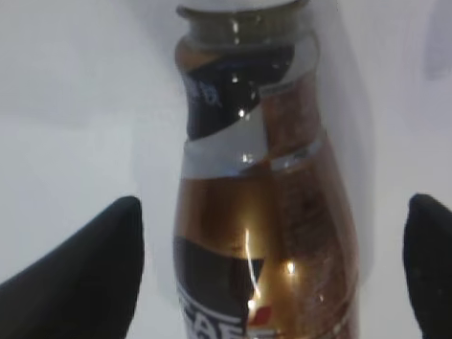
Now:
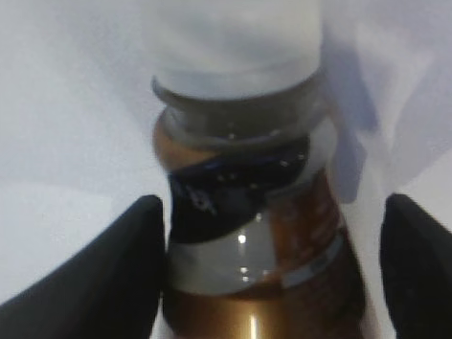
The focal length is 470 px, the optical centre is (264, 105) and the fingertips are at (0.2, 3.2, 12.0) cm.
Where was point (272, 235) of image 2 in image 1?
[264, 125]
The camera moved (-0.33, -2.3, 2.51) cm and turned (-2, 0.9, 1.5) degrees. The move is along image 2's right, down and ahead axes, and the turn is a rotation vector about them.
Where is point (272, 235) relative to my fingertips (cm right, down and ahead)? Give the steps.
Same point in image 1: (264, 125)
Lens distortion: small
Corrected for the turn = (264, 125) rotated by (2, -0.9, -1.5) degrees = (257, 109)
Shift in y = 109 − 235 = -126 px
Pixels from centre = 109 − 105 = 4 px
Depth = (focal length × move down − pixels from centre × move ahead) ÷ shift = (470 × (-2.3) − 4 × 2.51) ÷ (-126) = (-1081 − 10.04) ÷ (-126) = -1091.04 ÷ (-126) = 8.7 cm
Right of the camera = (x − centre x) × depth ÷ focal length = (272 − 264) × 8.7 ÷ 470 = 0.1 cm
Down from the camera = (y − centre y) × depth ÷ focal length = (235 − 105) × 8.7 ÷ 470 = 2.4 cm
From the fingertips = (right, down, depth) − fingertips = (0.1, 2.4, 8.7) − (0.2, 3.2, 12.0) = (-0.1, -0.8, -3.3) cm
If I closed now, would that point be between the fingertips? no
